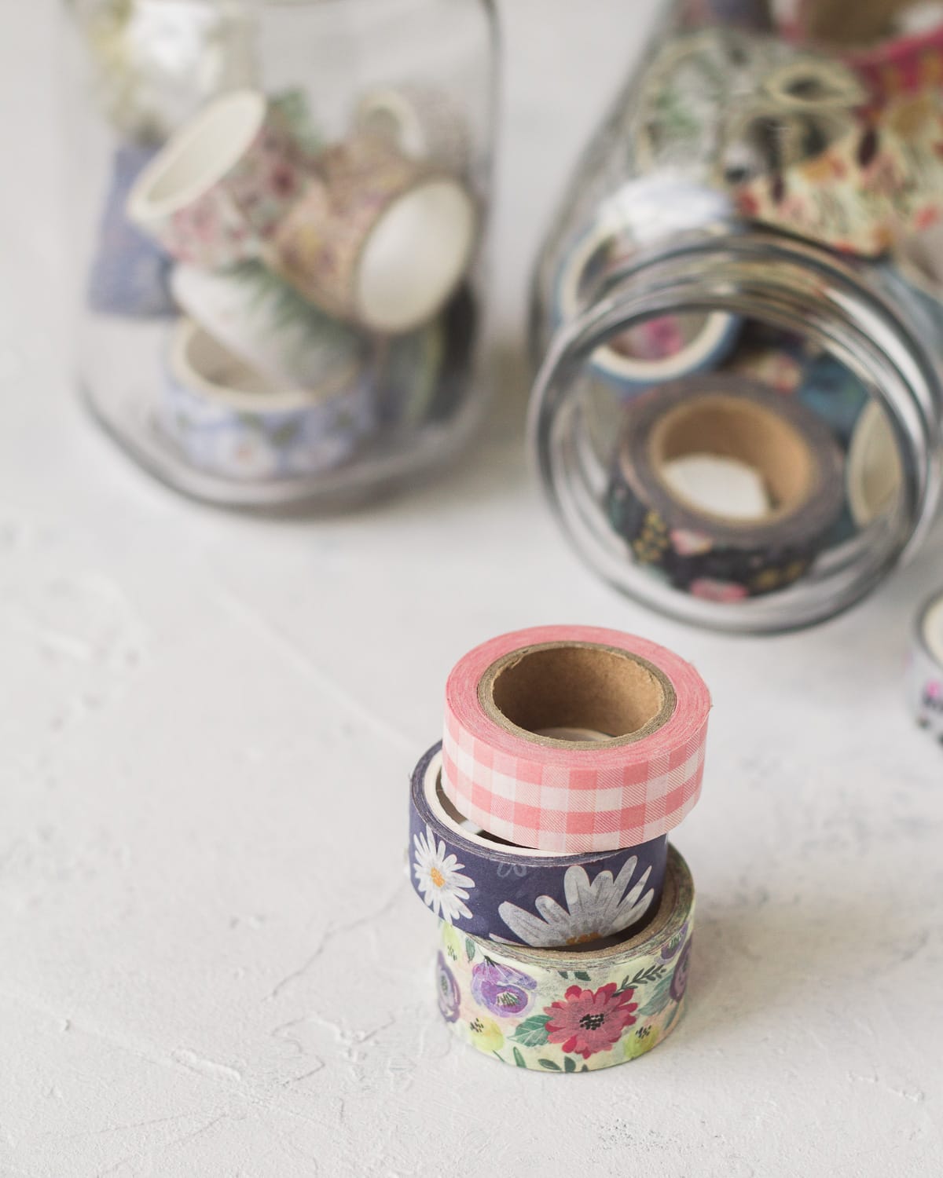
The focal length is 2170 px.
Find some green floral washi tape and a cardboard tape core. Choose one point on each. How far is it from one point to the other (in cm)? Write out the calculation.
Green floral washi tape: at (570, 991), depth ≈ 34.7 cm
Cardboard tape core: at (577, 694), depth ≈ 37.2 cm
Offset in the image plane ≈ 4.6 cm
Depth offset = 37.2 − 34.7 = 2.5 cm
Distance = √(offset in the image plane² + depth offset²) = √(4.6² + 2.5²) = 5.2 cm
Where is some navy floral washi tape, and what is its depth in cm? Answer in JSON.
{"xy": [525, 878], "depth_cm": 34.2}
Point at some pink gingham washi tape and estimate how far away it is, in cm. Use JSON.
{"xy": [574, 772], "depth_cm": 33.4}
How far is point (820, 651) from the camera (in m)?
0.464
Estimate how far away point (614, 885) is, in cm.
34.6
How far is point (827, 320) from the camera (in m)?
0.432
